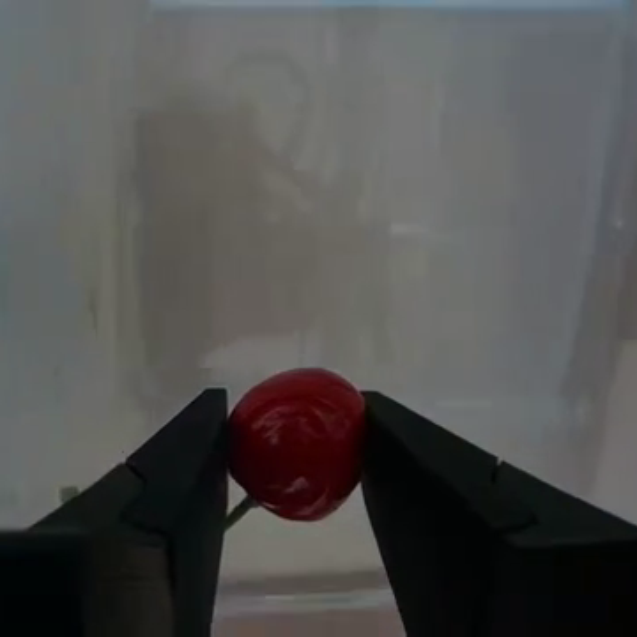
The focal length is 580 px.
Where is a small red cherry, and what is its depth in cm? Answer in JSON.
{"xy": [298, 414], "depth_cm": 9.1}
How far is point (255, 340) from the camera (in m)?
0.151
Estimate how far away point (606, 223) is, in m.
0.153
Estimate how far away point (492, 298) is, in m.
0.155
